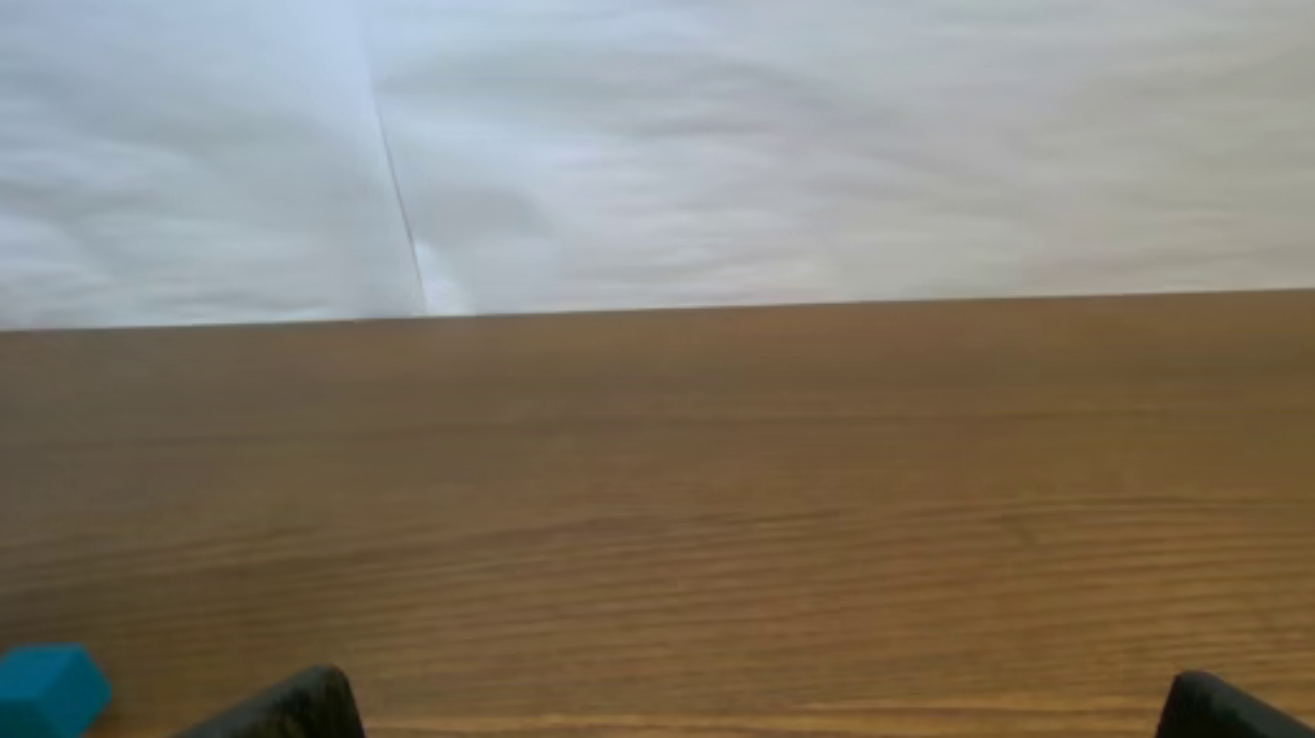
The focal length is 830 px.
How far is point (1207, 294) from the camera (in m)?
0.645
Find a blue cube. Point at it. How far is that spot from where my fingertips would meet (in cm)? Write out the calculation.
Where the fingertips would meet: pixel (757, 713), depth ≈ 9.9 cm
Blue cube: pixel (39, 698), depth ≈ 29.8 cm
Ahead = object depth - fingertip depth = 29.8 - 9.9 = 19.9 cm
Right of the fingertips ≈ -26.0 cm
Down from the fingertips ≈ 5.7 cm
Straight-line distance = √(ahead² + right² + down²) = √(19.9² + (-26.0)² + 5.7²) = 33.2 cm
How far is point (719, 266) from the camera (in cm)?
63.4
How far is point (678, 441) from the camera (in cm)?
48.6
